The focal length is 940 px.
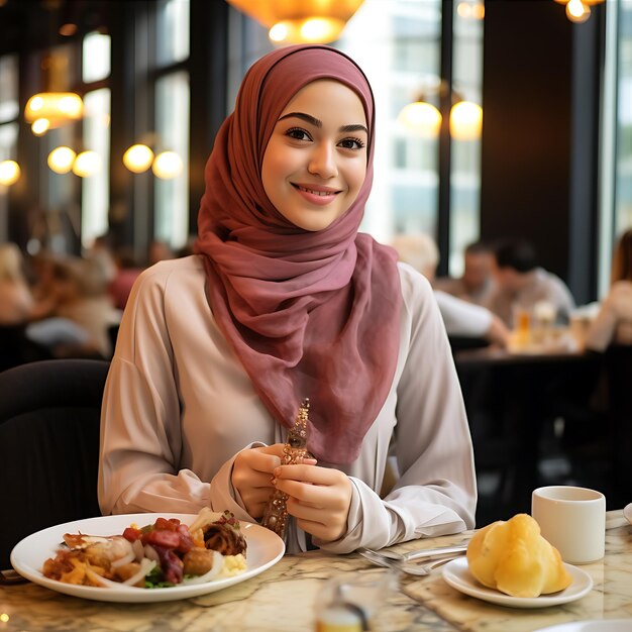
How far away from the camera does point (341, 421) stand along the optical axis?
4.78 feet

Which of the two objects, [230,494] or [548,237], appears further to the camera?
[548,237]

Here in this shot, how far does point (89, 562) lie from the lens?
101cm

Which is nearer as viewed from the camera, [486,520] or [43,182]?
[486,520]

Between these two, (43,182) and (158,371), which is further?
(43,182)

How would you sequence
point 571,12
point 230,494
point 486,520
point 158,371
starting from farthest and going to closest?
point 486,520, point 571,12, point 158,371, point 230,494

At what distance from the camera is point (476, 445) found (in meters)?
4.11

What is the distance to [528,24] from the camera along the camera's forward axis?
21.7 feet

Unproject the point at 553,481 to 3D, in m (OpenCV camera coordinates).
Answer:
(1.12, 0.78, 4.44)

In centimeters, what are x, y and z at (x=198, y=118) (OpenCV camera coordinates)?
(-118, -198, 941)

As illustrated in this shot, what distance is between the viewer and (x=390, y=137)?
7.68 meters

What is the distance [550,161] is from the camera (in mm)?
6473

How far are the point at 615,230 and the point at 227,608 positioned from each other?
580cm

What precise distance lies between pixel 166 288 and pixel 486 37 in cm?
590

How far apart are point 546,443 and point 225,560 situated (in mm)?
3508

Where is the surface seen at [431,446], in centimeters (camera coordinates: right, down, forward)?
(19, 21, 154)

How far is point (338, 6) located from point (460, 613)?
3.26m

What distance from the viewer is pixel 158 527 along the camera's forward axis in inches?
41.4

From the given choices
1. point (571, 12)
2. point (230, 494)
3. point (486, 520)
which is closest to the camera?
point (230, 494)

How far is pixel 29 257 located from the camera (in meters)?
10.8

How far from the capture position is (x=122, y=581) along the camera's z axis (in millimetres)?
1003

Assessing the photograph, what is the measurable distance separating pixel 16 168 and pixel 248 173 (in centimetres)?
1134

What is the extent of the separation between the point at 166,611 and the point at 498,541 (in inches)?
14.5
